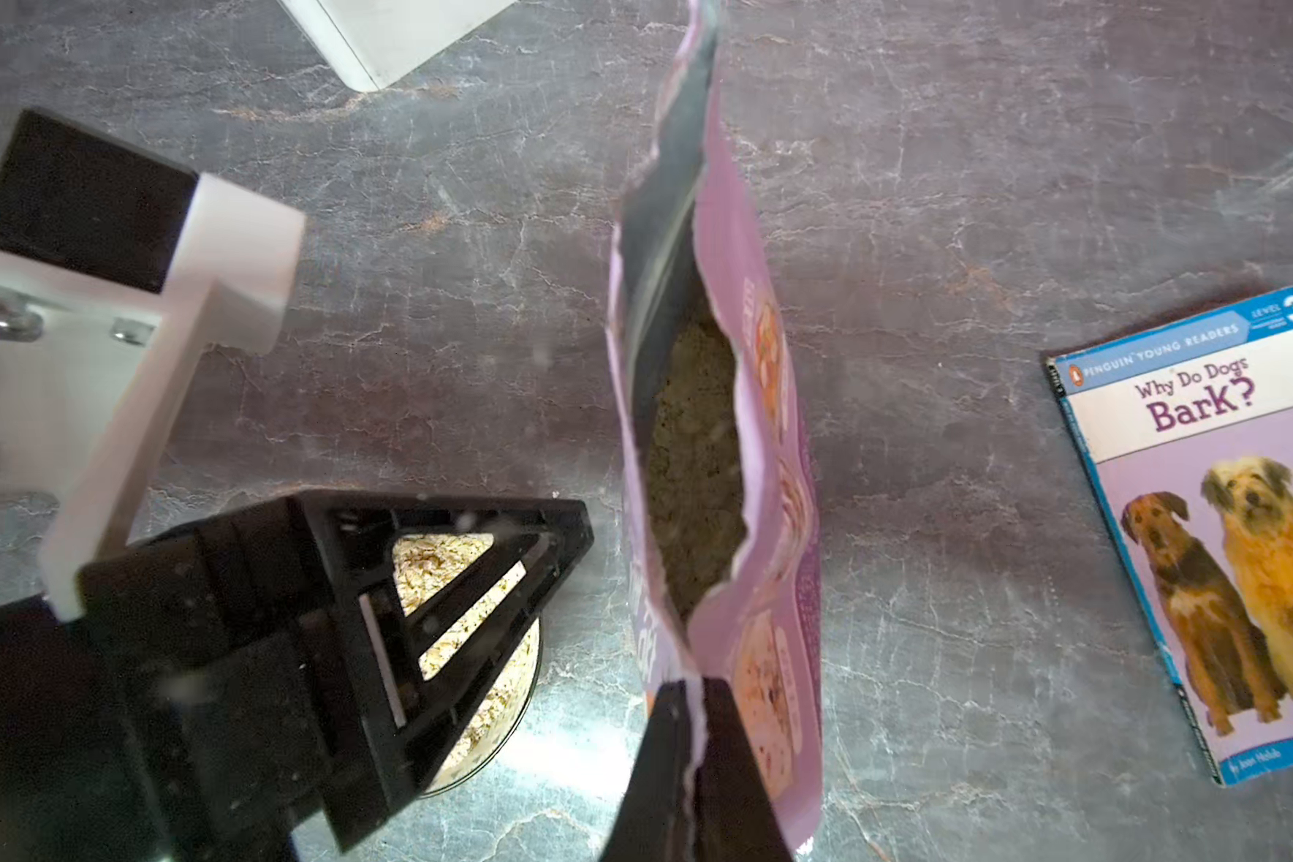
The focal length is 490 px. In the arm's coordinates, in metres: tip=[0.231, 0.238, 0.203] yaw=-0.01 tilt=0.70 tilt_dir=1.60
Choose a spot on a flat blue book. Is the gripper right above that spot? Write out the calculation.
Flat blue book: at (1240, 532)
Spot straight below the gripper: (702, 609)
Error right in the picture ≈ 0.306 m
Error up in the picture ≈ 0.041 m
Picture right, in the arm's axes = (cos(yaw), sin(yaw)) = (cos(-0.01), sin(-0.01)) = (1.000, -0.010)
Picture up, in the arm's axes = (-sin(yaw), cos(yaw)) = (0.010, 1.000)
Move = error right · picture right + error up · picture up = 0.306 · (1.000, -0.010) + 0.041 · (0.010, 1.000) = (0.306, 0.038) m
Goal = tip + move = (0.231, 0.238) + (0.306, 0.038) = (0.537, 0.276) m
Length of the move = √(0.306² + 0.038²) = 0.308 m
Lined up (within 0.02 m)? 0.308 ≥ 0.02, so no
